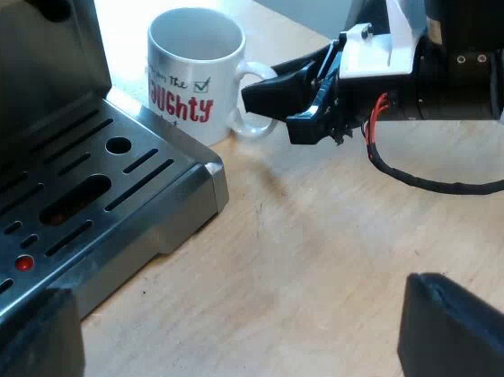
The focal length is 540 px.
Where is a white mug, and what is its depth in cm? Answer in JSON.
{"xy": [197, 64], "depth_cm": 42.0}
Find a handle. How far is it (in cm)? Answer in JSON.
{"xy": [247, 131], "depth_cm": 50.3}
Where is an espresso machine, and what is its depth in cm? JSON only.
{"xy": [61, 186], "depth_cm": 37.2}
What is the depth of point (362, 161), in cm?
50.5
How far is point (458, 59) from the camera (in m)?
0.32
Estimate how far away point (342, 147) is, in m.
0.52
